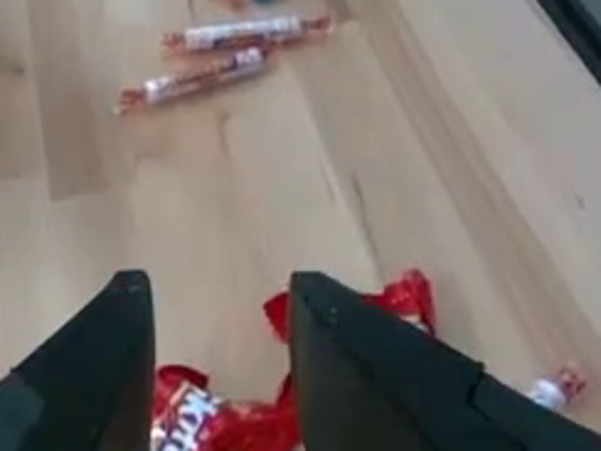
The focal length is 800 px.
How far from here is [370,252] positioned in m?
0.360

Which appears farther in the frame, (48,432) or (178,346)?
(178,346)

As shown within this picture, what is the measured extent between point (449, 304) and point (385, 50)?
0.149 metres

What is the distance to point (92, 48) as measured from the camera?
1.395ft

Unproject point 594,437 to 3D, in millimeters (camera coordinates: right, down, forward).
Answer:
(23, 17, 70)

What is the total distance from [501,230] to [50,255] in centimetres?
19.9

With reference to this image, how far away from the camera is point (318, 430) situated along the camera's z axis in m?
0.095

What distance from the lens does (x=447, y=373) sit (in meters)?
0.079

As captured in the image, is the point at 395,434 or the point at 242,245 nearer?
the point at 395,434

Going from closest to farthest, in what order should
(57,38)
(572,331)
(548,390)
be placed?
(548,390), (572,331), (57,38)

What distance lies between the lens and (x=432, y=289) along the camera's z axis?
351 millimetres

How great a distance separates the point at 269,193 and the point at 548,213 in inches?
4.78

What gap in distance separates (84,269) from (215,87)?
0.403ft

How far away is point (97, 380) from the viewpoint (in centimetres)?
7.2

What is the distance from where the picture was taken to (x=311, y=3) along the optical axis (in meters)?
0.449

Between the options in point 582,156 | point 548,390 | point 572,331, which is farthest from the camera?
point 582,156

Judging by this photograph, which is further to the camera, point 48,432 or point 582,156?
point 582,156

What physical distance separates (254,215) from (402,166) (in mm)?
74

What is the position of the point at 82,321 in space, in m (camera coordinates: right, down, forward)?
(-0.024, 0.011, 0.086)

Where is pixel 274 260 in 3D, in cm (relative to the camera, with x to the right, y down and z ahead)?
(-1.3, 1.5, 35.6)

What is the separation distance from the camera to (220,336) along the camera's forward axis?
13.17 inches

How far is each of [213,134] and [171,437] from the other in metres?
0.158

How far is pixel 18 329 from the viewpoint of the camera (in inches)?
13.00
